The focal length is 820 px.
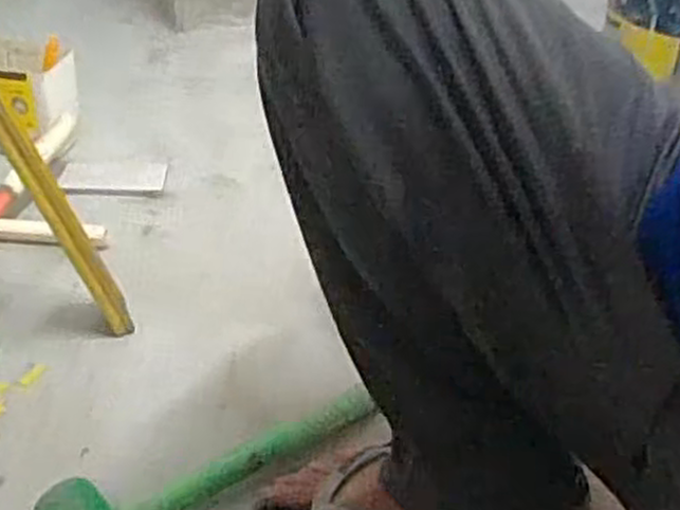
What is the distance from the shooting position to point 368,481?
0.672 meters

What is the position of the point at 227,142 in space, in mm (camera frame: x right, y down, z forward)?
(-174, -173, 1247)

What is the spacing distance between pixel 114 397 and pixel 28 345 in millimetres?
133

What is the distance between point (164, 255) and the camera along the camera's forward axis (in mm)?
1027

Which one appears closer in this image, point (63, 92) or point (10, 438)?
point (10, 438)

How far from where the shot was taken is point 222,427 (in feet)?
2.596

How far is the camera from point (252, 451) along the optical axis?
0.733 meters

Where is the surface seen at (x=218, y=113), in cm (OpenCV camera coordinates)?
(-20.3, -23.3, 134.1)

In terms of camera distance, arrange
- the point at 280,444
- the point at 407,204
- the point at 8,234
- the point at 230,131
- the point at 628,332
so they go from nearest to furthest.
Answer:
the point at 628,332 < the point at 407,204 < the point at 280,444 < the point at 8,234 < the point at 230,131

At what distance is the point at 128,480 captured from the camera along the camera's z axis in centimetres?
74.0

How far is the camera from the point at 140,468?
751mm

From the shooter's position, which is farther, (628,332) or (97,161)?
(97,161)

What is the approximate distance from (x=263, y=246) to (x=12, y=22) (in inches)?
46.85

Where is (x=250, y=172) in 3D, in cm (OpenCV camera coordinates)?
(-13.3, -11.9, 118.2)

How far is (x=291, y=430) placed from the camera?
0.752 m

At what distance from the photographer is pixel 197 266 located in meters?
1.023

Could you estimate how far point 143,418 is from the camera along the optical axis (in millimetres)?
792

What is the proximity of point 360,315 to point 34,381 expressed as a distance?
41.8 centimetres

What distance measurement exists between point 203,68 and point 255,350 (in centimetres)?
76.1

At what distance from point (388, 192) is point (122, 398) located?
44.4cm

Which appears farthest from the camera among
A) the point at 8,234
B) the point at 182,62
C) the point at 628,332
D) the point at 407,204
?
the point at 182,62

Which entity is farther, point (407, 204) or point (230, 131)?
point (230, 131)

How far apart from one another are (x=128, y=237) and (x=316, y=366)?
0.333 meters
